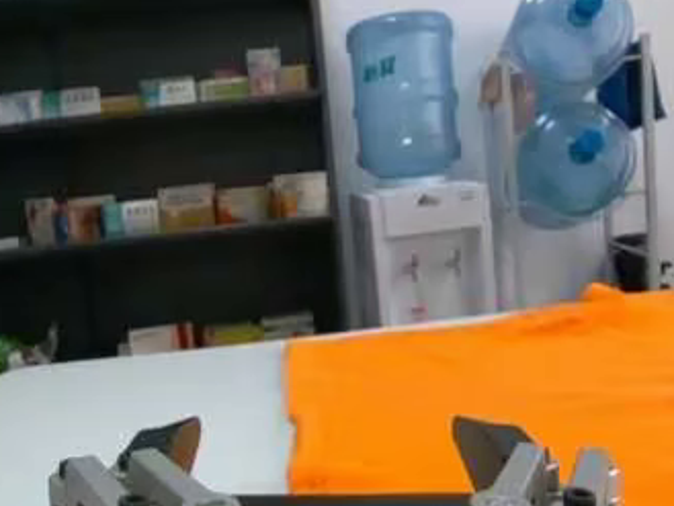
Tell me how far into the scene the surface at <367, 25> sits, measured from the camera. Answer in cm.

Approximately 162 centimetres.

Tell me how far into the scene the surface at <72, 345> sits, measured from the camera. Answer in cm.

Approximately 191 centimetres.

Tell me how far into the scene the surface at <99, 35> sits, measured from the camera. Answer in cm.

Approximately 186 centimetres.

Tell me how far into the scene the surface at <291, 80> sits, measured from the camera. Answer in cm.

Approximately 182 centimetres.

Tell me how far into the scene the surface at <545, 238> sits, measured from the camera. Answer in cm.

Approximately 201 centimetres.

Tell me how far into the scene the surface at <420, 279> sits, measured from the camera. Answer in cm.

Approximately 166 centimetres.

